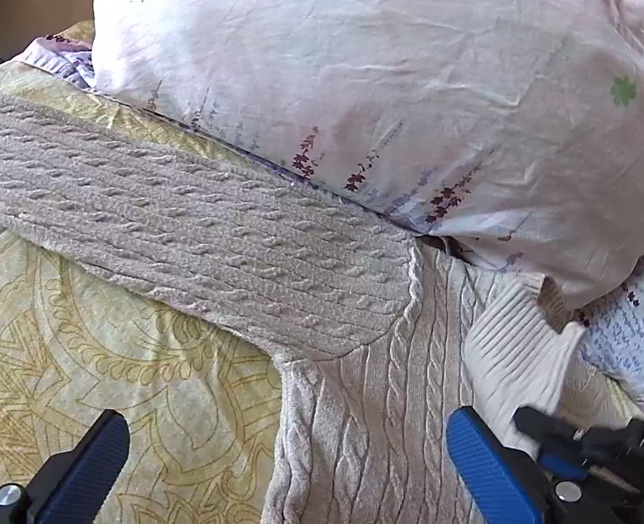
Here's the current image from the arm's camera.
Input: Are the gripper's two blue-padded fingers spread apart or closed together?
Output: Spread apart
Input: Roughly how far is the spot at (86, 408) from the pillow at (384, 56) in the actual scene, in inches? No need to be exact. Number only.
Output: 9
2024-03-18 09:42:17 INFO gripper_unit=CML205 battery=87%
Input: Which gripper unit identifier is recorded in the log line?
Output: The recorded gripper unit identifier is CML205.
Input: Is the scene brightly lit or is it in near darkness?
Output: Brightly lit
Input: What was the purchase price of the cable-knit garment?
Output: The purchase price cannot be determined from the photo.
